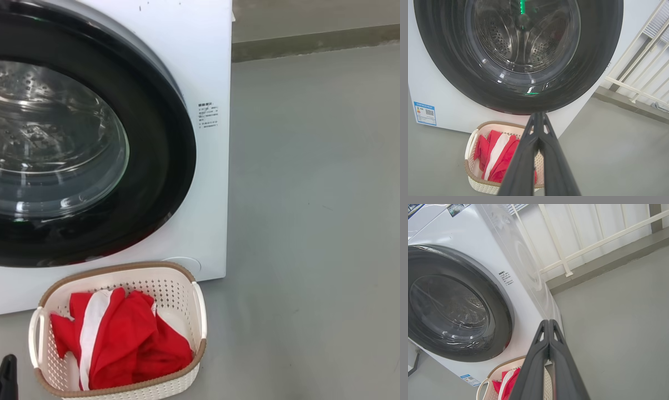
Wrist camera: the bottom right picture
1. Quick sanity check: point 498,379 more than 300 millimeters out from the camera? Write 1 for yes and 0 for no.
1
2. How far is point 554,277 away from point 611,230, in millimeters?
Roughly 655 millimeters.
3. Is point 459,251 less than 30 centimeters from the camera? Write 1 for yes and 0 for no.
0
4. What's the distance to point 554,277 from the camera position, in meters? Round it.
About 1.34 meters.
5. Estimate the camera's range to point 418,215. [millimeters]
Maybe 367 millimeters.
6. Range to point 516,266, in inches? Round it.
Roughly 18 inches from the viewpoint.
